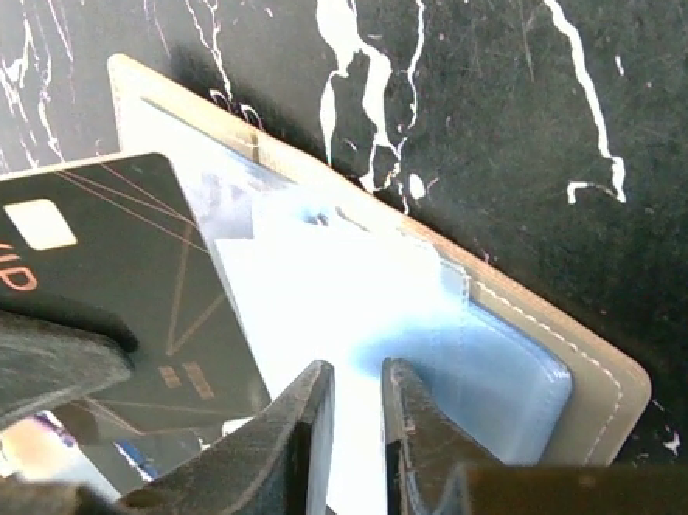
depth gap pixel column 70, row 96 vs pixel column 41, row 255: 0.107 m
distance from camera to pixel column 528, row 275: 0.121 m
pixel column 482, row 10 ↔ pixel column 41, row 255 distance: 0.095 m
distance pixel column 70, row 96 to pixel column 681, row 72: 0.211 m
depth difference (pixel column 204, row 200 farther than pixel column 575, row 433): 0.059 m
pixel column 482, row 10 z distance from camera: 0.109 m
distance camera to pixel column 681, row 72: 0.089 m
